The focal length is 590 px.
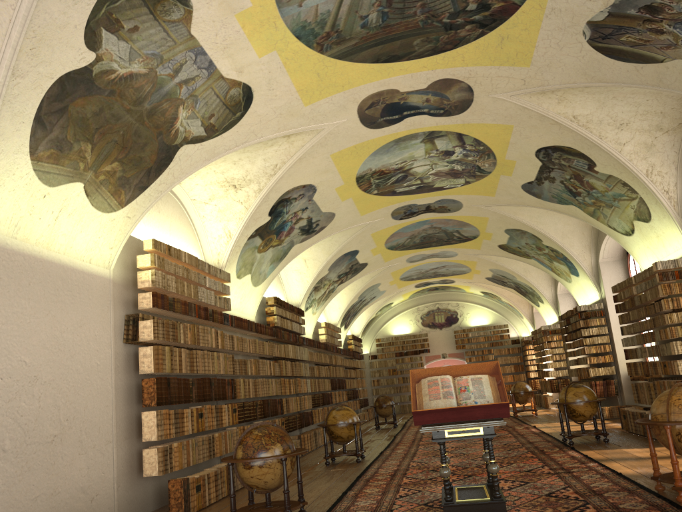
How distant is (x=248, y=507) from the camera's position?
8.68 meters

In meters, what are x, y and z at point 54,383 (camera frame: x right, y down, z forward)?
(-4.02, 1.62, 8.30)

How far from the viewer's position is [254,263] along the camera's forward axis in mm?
16247

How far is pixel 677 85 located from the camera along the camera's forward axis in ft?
31.7

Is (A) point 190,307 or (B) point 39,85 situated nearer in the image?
(B) point 39,85

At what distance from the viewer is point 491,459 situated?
776cm

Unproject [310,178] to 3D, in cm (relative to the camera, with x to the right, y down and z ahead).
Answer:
(-76, -221, 1457)

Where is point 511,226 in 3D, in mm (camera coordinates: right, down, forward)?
(6095, -1485, 21151)

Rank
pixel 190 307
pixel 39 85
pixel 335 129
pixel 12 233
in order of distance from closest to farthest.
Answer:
pixel 39 85
pixel 12 233
pixel 190 307
pixel 335 129

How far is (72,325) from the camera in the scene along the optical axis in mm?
8879

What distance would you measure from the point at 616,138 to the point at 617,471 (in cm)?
688

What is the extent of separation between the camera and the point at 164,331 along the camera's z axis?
10.6 m

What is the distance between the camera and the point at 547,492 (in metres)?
8.70

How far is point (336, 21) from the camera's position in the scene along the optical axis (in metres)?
9.25

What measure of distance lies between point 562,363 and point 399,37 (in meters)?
21.5

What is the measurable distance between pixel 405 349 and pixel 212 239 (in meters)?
25.2

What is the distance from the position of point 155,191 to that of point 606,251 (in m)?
15.7

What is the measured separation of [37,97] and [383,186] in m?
10.9

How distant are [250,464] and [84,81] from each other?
5621 millimetres

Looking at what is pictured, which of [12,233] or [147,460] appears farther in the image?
[147,460]

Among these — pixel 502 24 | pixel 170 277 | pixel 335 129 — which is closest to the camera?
pixel 502 24

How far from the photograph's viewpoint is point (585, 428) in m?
17.3

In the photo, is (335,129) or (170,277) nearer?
(170,277)
